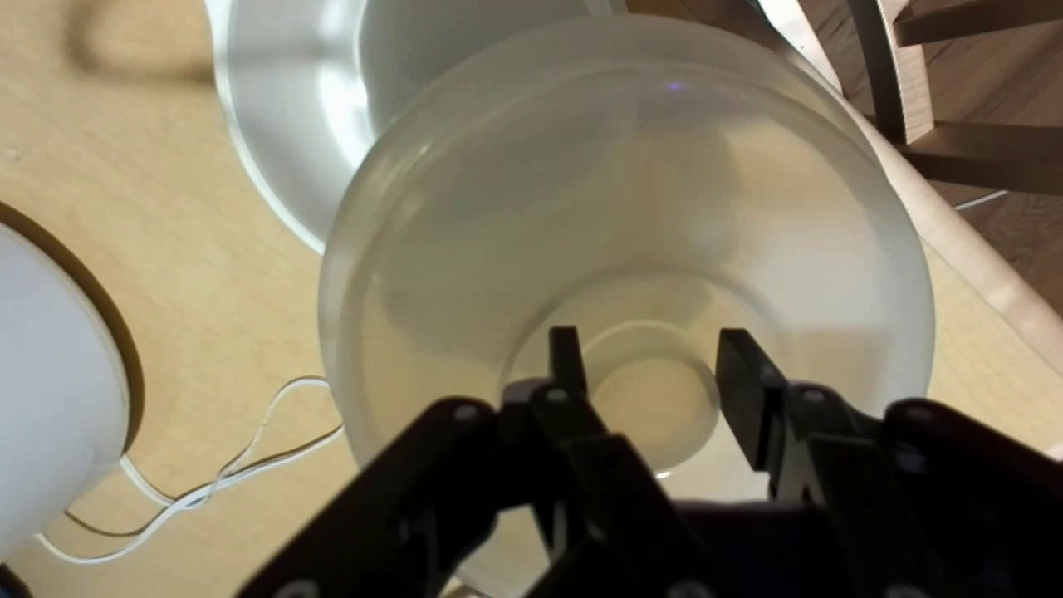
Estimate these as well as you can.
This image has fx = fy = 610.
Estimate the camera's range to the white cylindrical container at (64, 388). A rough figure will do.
16 inches

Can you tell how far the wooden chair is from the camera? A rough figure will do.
17 inches

